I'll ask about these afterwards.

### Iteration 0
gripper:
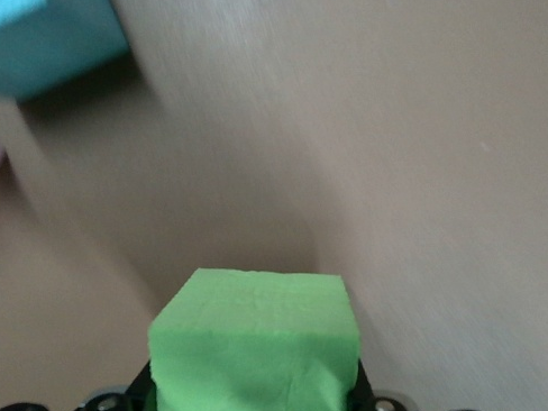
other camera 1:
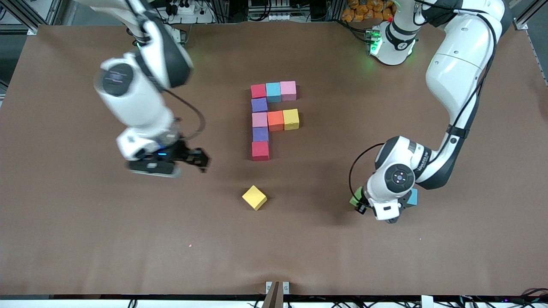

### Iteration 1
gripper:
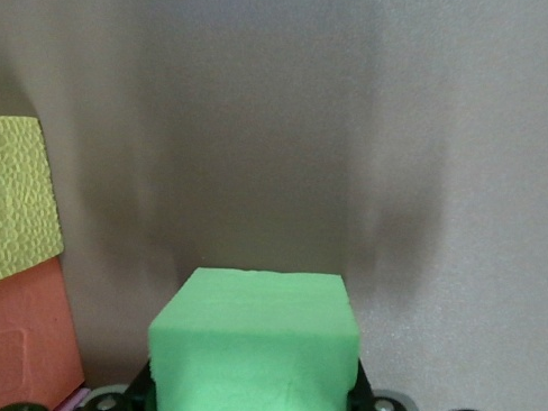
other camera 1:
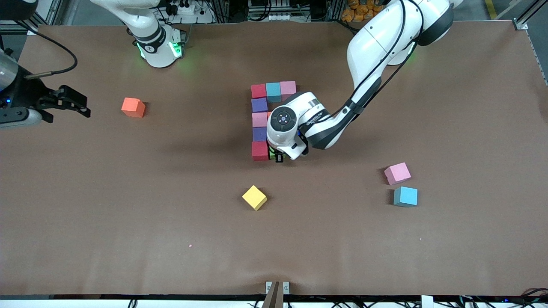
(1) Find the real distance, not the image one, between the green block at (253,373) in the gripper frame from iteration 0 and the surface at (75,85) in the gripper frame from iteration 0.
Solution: distance from the green block at (253,373) in the gripper frame from iteration 0 to the surface at (75,85) in the gripper frame from iteration 0 is roughly 0.149 m
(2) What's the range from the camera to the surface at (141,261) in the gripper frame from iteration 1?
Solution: The z-distance from the camera to the surface at (141,261) in the gripper frame from iteration 1 is 0.187 m.
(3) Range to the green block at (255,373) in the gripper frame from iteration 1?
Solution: The camera sees the green block at (255,373) in the gripper frame from iteration 1 at a depth of 0.119 m.
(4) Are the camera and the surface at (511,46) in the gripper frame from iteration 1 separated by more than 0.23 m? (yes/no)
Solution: No.
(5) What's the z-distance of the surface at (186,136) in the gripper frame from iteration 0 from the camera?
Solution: From where the picture was taken, the surface at (186,136) in the gripper frame from iteration 0 is about 0.193 m away.
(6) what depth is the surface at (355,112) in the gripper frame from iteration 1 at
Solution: The depth of the surface at (355,112) in the gripper frame from iteration 1 is 0.161 m.
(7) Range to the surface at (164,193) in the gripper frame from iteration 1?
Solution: The surface at (164,193) in the gripper frame from iteration 1 appears at a camera distance of 0.179 m.
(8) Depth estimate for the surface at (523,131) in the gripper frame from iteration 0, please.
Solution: The distance between the camera and the surface at (523,131) in the gripper frame from iteration 0 comes out to 0.181 m.
